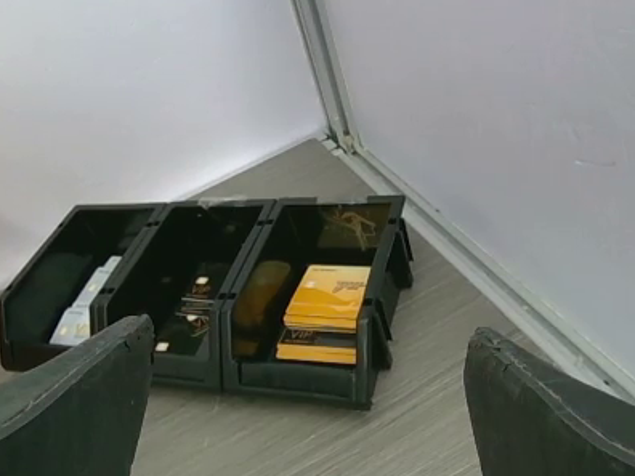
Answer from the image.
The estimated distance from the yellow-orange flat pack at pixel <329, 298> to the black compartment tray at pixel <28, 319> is 295 mm.
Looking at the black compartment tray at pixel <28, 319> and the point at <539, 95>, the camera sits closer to the point at <539, 95>.
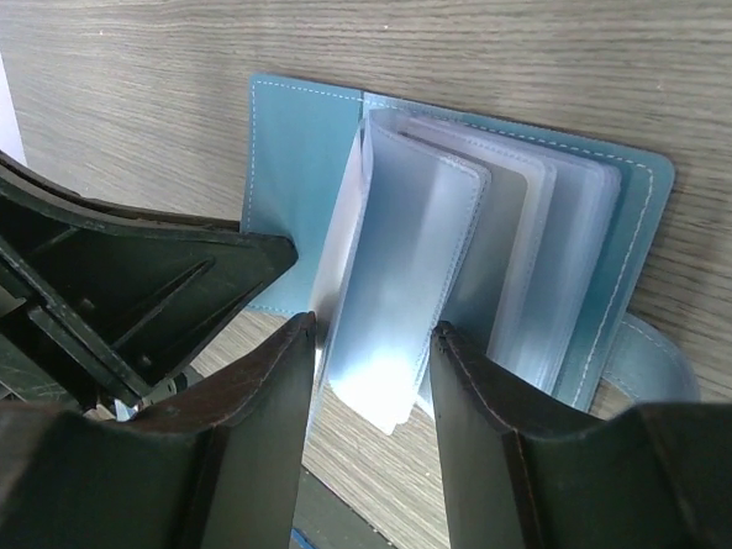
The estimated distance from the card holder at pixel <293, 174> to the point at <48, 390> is 112 mm.
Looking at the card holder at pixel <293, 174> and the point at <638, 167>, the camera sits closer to the point at <638, 167>.
